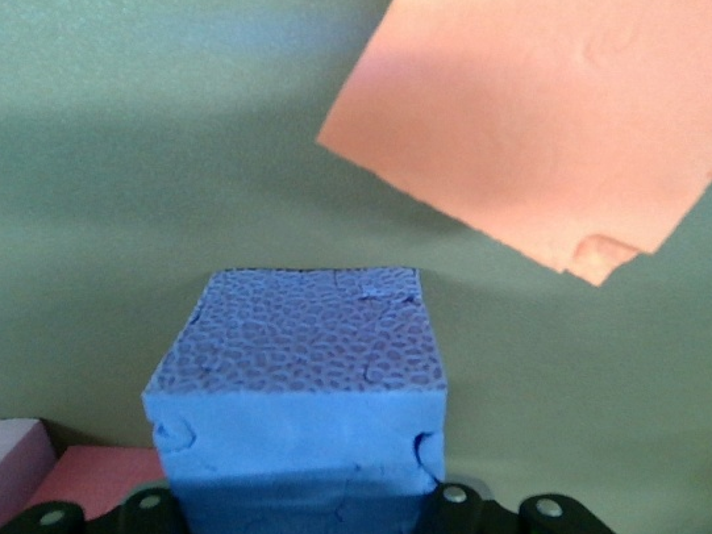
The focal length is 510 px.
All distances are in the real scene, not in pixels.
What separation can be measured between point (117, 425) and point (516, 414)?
139 millimetres

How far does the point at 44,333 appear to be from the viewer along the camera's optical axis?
0.543 feet

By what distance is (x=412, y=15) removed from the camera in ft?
0.238

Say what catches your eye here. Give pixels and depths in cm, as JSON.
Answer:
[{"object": "blue block", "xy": [302, 403], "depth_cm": 9.8}]

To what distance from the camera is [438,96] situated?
7.7 cm

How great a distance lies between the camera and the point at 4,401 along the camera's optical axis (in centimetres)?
17.8

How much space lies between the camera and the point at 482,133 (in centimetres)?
7.9

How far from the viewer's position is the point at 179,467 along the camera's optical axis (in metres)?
0.106

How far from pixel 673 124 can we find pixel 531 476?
14.3 cm

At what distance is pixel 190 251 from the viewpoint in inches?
5.97

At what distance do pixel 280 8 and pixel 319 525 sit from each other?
12.2 cm

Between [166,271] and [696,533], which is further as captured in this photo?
[696,533]

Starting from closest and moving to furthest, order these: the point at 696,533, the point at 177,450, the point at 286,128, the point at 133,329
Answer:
the point at 177,450, the point at 286,128, the point at 133,329, the point at 696,533

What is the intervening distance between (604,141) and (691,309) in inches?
4.05

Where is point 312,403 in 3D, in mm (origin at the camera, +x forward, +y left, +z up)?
(98, 8, -26)

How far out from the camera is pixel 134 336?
0.165m

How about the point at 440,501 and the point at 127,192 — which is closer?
the point at 440,501

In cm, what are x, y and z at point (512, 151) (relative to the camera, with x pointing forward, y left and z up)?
(8.0, -2.5, 1.8)
